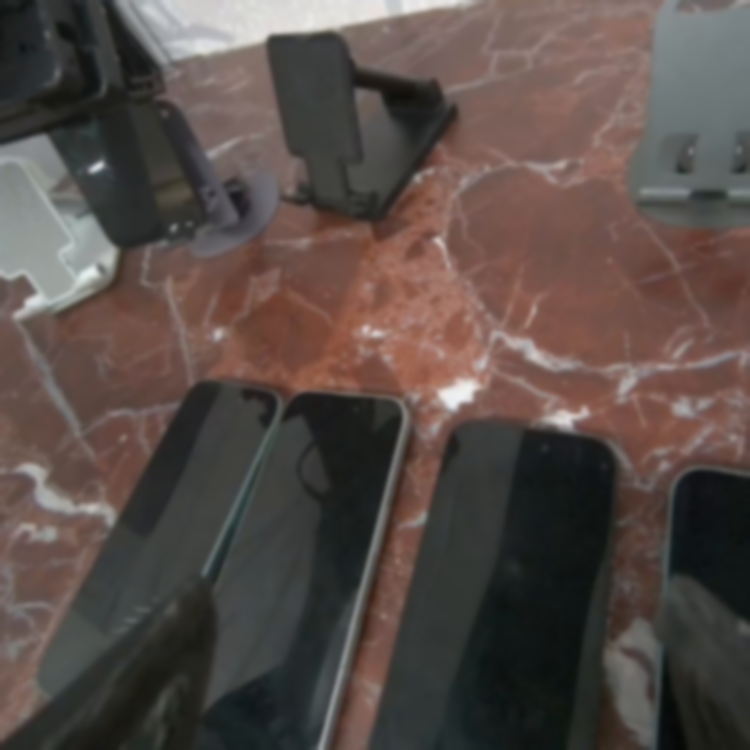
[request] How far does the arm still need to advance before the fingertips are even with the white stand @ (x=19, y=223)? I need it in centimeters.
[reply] about 29.3 cm
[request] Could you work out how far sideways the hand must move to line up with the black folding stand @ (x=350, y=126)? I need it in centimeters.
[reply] left by 4.4 cm
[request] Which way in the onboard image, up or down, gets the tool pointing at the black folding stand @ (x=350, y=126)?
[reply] up
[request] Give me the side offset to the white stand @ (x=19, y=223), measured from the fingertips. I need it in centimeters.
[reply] left by 29.9 cm
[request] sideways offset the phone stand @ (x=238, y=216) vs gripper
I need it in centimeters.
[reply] left by 14.4 cm
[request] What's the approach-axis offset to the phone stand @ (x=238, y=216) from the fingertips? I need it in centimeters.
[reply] about 30.9 cm
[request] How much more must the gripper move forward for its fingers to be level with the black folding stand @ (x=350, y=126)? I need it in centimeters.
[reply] about 24.4 cm
